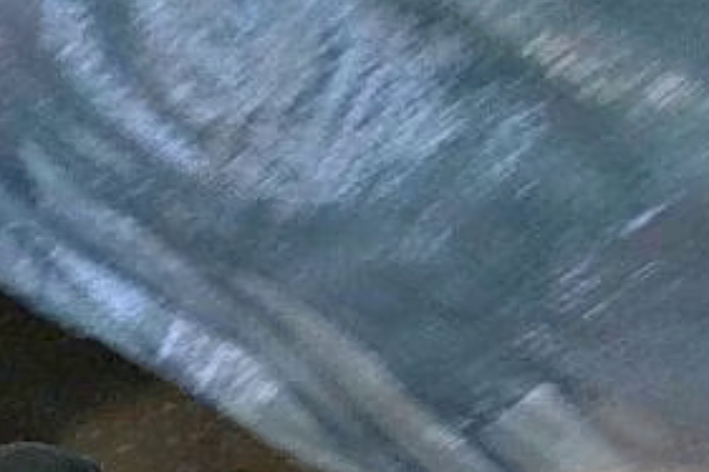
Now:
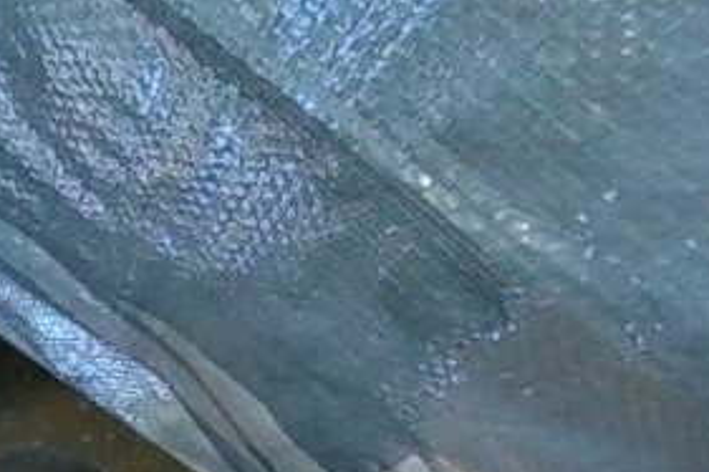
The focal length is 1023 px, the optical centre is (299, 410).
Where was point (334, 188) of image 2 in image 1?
[450, 77]
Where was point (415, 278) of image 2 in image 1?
[541, 170]
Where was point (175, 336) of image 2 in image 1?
[273, 294]
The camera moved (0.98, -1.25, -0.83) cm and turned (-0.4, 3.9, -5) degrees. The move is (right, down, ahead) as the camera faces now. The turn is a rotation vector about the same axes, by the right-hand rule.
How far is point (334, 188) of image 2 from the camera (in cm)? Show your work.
Same point in image 1: (450, 77)
Lens distortion: small
Corrected for the turn = (450, 77) rotated by (0.4, -3.9, 5) degrees = (408, 83)
Disparity in y = 83 - 188 = -105 px
Pixels from centre = 83 - 410 = -327 px
Depth = (focal length * move down - pixels from centre * move ahead) / disparity = (1023 * (-1.25) - (-327) * (-0.83)) / (-105) = (-1278.75 - 271.41) / (-105) = -1550.16 / (-105) = 14.8 cm
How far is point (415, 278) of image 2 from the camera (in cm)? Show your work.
Same point in image 1: (541, 170)
Lens distortion: small
Corrected for the turn = (541, 170) rotated by (0.4, -3.9, 5) degrees = (489, 185)
Disparity in y = 185 - 278 = -93 px
Pixels from centre = 185 - 410 = -225 px
Depth = (focal length * move down - pixels from centre * move ahead) / disparity = (1023 * (-1.25) - (-225) * (-0.83)) / (-93) = (-1278.75 - 186.75) / (-93) = -1465.5 / (-93) = 15.8 cm
